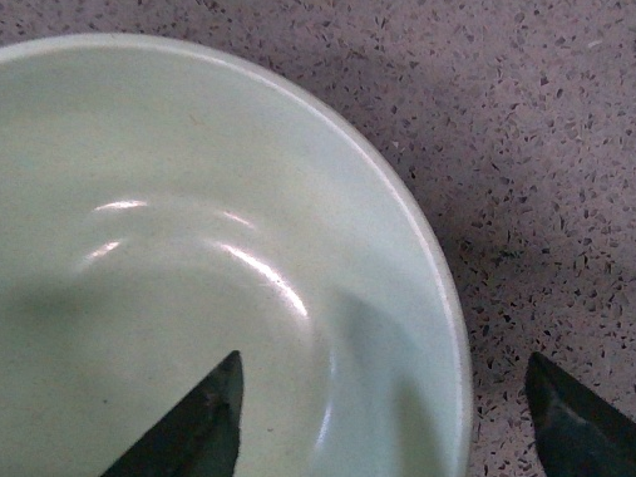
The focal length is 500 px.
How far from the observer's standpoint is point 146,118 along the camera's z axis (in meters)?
0.106

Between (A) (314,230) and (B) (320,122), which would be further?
(A) (314,230)

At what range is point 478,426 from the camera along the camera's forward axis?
0.134 metres

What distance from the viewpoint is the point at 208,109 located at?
10.2cm

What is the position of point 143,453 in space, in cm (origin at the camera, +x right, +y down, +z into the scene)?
(-2.5, 3.0, 7.0)

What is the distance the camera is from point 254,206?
0.129 metres

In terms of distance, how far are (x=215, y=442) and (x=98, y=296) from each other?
75 millimetres

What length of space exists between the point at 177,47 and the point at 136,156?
37mm

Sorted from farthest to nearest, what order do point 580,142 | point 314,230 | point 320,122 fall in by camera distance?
point 580,142 → point 314,230 → point 320,122

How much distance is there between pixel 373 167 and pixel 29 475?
118 millimetres

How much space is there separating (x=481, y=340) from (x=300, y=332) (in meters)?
0.050

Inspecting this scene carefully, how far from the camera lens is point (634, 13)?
0.152 metres

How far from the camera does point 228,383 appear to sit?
0.287 feet

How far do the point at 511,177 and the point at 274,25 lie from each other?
3.30 inches

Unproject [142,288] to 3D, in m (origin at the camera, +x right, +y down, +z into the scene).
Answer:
(-0.049, 0.014, 0.139)

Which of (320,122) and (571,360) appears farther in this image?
(571,360)

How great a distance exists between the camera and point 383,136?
5.76 inches

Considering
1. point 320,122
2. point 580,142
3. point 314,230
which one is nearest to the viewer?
point 320,122

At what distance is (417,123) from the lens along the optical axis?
0.147 meters

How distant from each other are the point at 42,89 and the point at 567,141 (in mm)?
135

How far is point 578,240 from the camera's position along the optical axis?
0.464ft

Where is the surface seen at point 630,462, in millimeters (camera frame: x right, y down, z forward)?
(44, 32, 67)
